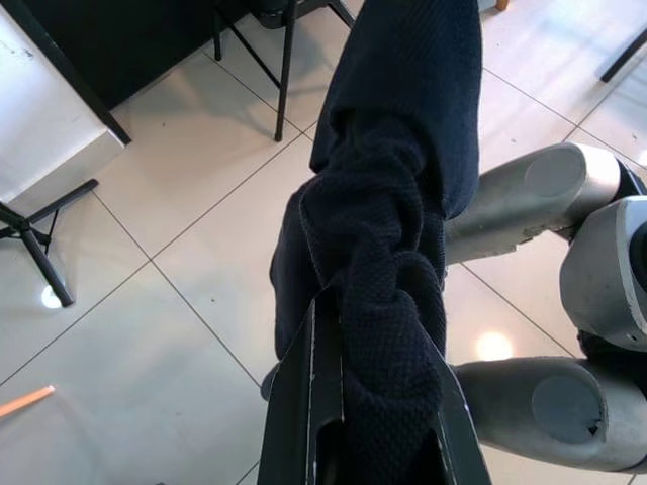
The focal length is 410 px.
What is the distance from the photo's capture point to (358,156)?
104 mm

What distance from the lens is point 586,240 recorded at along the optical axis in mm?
338

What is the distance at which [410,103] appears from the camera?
0.366 feet

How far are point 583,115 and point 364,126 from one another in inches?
54.81

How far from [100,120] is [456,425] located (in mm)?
1185

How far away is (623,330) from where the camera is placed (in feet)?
1.004

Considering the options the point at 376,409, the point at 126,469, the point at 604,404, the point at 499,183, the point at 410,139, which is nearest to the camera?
the point at 376,409

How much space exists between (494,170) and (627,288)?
18.0 cm

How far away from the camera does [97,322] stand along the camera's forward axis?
0.969 m

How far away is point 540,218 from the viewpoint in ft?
1.258

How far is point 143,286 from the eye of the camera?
39.56 inches

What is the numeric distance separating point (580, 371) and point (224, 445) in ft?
2.635

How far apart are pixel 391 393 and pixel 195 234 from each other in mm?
1053

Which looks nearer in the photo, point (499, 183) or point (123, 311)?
point (499, 183)

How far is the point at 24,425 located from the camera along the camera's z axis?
0.901 meters

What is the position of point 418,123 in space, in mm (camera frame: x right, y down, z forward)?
(25, -32, 112)

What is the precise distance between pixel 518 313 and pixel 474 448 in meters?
1.056

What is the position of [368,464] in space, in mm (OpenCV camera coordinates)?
(7, 34, 62)

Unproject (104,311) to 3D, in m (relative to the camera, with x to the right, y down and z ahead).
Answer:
(-0.528, 0.169, 0.979)

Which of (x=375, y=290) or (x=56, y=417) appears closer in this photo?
(x=375, y=290)

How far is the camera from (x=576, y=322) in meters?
0.352

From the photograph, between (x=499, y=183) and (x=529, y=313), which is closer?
(x=499, y=183)

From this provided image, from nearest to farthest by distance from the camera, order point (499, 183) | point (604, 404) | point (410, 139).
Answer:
point (410, 139) < point (604, 404) < point (499, 183)
